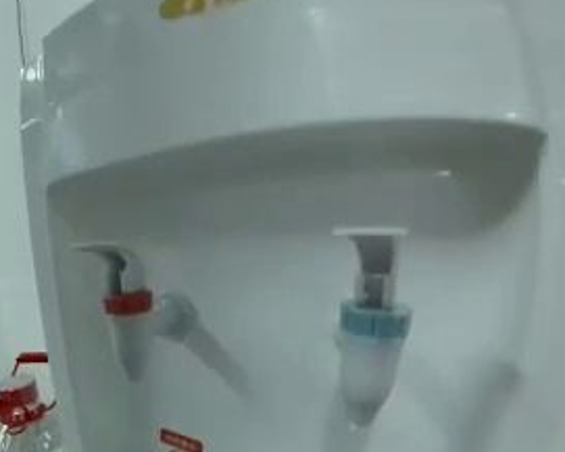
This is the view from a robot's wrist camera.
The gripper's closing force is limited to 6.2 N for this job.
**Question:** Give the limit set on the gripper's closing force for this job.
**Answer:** The closing force is limited to 6.2 N.

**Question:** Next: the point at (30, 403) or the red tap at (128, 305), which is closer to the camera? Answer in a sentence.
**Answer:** Pretty sure it's the red tap at (128, 305).

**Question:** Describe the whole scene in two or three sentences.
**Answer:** A white water dispenser fills most of the view, with two taps below a curved recess in its front. The left tap has a red ring and the right one has a blue ring. At the lower left edge, part of a clear container with a red cap and red handle is visible.

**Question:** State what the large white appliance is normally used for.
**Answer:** It is normally used for dispensing drinking water.

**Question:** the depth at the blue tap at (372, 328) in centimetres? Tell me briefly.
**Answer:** Close to 10.9 centimetres.

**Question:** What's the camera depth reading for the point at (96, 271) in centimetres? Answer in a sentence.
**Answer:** That's 17.4 centimetres.

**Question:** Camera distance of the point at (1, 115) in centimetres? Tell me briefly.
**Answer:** Approximately 56.7 centimetres.

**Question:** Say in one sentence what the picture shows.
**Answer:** The picture shows a close view of the front of a white water dispenser with a red-ringed tap and a blue-ringed tap.

